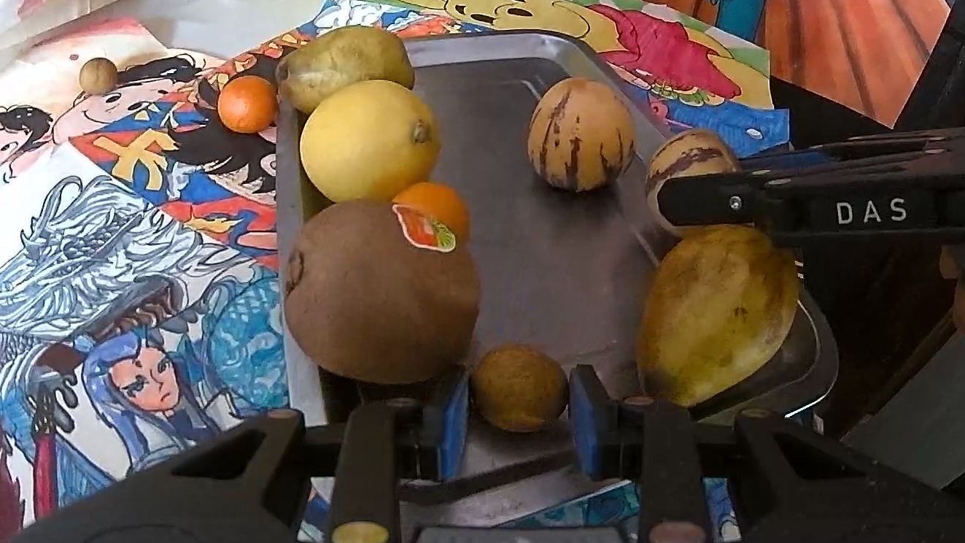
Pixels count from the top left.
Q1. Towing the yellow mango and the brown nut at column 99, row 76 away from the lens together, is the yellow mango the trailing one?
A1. yes

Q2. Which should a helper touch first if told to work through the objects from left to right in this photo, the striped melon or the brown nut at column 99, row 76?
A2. the brown nut

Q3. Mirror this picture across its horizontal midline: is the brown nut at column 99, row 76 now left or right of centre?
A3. left

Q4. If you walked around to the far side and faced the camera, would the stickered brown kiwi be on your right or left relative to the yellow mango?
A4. right

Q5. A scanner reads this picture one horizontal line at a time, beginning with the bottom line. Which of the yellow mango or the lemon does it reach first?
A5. the yellow mango

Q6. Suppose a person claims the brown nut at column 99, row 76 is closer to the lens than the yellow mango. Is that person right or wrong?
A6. wrong

